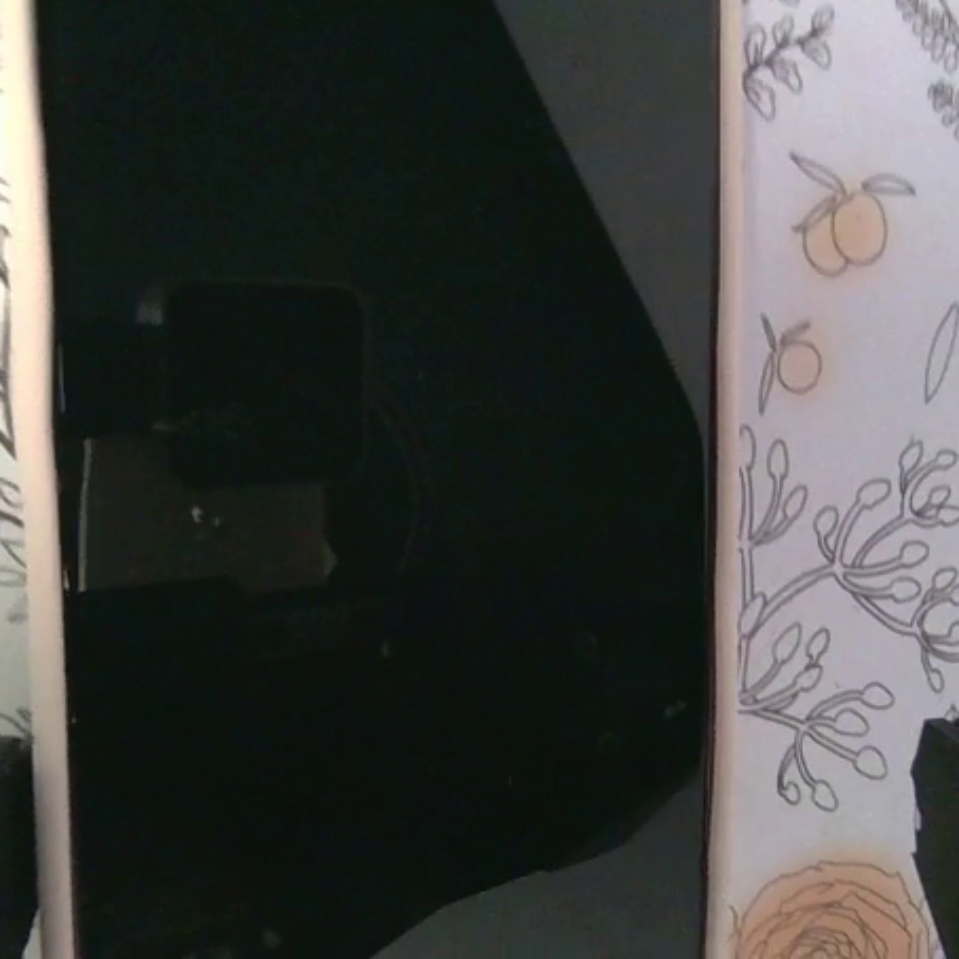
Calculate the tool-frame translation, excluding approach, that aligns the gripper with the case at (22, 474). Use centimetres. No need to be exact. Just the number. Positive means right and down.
(-5, -3)
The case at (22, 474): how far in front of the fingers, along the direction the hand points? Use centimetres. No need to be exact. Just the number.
1
